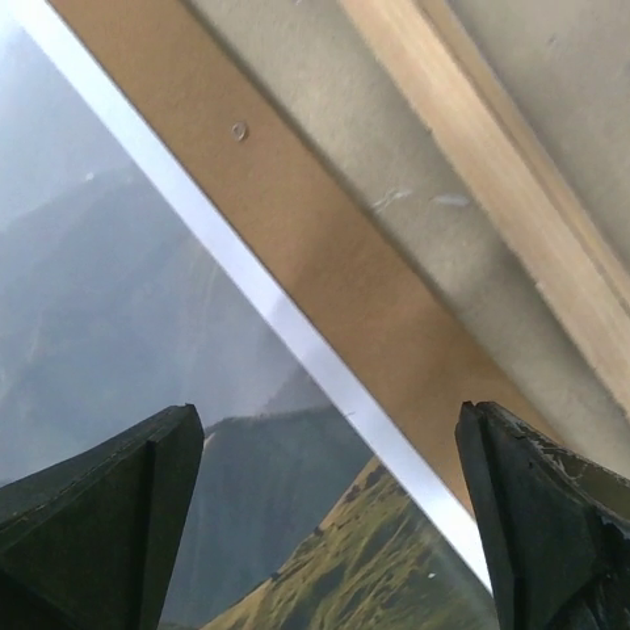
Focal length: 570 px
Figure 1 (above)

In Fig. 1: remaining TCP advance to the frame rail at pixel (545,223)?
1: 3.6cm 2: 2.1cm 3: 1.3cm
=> 1: 3.6cm
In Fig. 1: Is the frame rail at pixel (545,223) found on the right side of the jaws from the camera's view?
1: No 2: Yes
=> 2: Yes
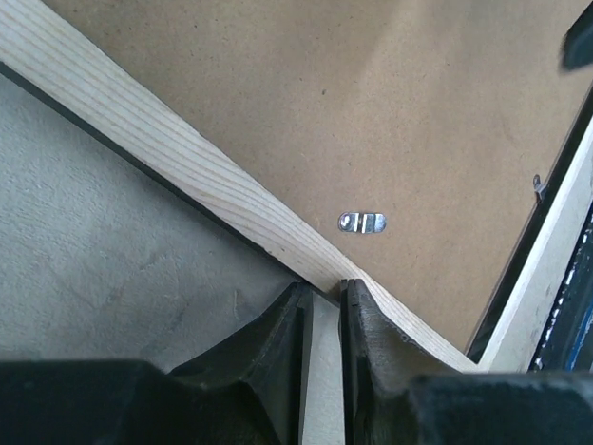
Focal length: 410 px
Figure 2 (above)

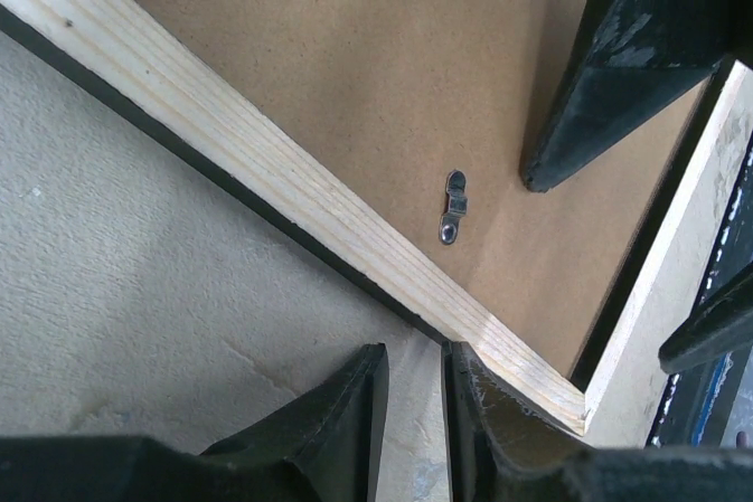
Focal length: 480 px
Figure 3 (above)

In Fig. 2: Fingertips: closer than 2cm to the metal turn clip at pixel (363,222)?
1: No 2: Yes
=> 1: No
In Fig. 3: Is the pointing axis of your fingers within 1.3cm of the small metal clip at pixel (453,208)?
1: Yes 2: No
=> 2: No
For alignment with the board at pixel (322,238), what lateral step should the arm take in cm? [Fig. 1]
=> 0.4cm to the left.
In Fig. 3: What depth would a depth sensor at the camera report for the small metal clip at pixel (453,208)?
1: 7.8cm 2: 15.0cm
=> 2: 15.0cm
